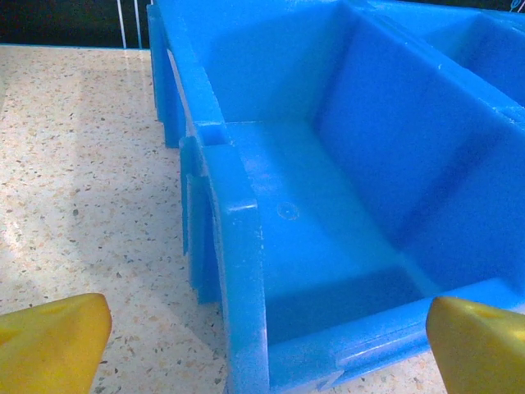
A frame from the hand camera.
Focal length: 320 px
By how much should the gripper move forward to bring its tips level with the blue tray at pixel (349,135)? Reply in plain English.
I'd say 7.3 inches.

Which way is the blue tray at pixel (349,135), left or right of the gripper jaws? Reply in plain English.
From what I can see, right.

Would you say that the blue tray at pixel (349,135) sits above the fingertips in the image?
Yes.

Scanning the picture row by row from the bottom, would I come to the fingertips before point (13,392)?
No.

